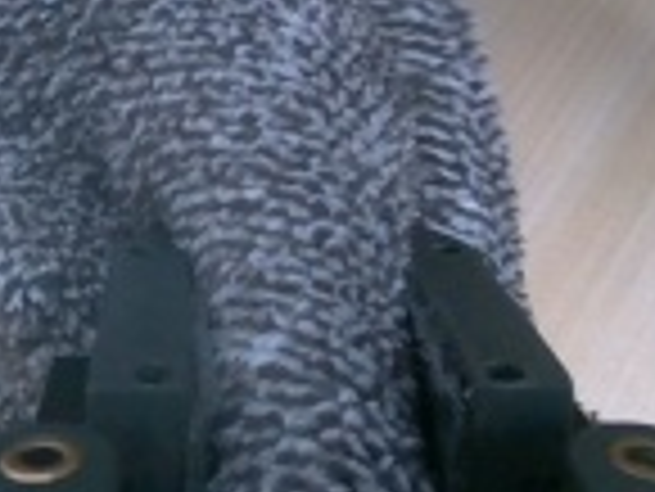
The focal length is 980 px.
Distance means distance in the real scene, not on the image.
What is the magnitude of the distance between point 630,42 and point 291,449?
0.476 feet

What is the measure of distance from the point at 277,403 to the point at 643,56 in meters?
0.143

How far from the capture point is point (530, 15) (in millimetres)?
192

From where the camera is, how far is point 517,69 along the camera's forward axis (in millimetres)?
185

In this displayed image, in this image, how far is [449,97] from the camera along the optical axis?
0.102 meters

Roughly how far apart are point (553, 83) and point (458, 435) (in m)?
0.124

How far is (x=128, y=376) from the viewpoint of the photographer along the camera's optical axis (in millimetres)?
71

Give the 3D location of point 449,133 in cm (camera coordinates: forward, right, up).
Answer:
(10.1, 1.2, 1.1)

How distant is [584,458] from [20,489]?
39 millimetres

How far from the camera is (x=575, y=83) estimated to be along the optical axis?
0.616 feet

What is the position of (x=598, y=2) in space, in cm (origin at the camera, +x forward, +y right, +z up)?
(19.8, 5.1, 4.7)

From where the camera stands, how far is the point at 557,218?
0.173m

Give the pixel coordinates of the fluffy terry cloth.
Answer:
[137, 88]

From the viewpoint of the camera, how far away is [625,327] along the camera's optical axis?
16.7 cm

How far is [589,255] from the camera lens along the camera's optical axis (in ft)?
0.563
